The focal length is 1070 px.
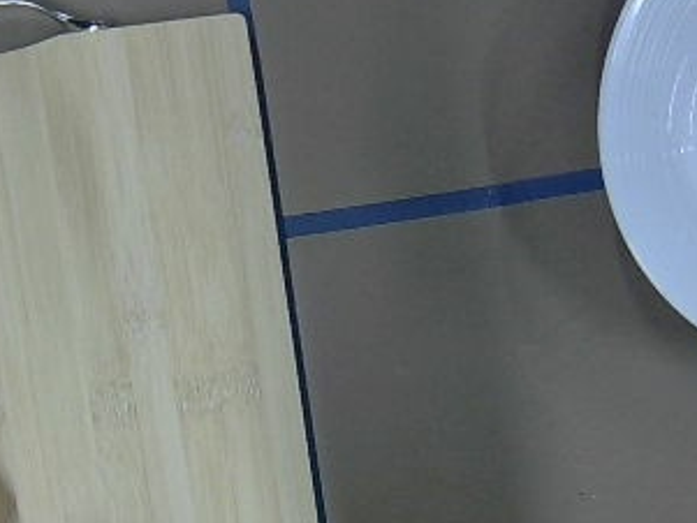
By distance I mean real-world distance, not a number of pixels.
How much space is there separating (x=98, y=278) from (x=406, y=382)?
148 millimetres

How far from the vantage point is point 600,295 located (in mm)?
505

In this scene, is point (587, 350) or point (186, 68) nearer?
point (186, 68)

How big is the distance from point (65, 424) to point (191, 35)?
179 millimetres

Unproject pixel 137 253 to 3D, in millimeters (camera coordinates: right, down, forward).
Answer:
(-93, -3, 472)

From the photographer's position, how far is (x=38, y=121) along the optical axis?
0.47m

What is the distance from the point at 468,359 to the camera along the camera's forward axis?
50.0cm

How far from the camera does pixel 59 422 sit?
0.47 metres

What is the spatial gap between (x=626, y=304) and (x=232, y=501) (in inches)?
8.06

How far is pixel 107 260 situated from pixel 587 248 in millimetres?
219

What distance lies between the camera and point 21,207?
0.47m

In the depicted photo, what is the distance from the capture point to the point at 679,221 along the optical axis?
0.48 meters

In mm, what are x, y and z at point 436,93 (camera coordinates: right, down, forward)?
(40, -75, 496)

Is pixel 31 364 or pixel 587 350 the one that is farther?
pixel 587 350

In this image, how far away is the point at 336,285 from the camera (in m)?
0.49

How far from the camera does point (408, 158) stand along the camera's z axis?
495 millimetres

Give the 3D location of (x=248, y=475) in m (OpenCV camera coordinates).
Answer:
(-0.045, 0.097, 0.480)

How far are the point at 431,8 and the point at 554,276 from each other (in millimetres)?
134

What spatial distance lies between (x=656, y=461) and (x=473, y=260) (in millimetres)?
131

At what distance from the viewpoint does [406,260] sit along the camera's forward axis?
1.628 ft
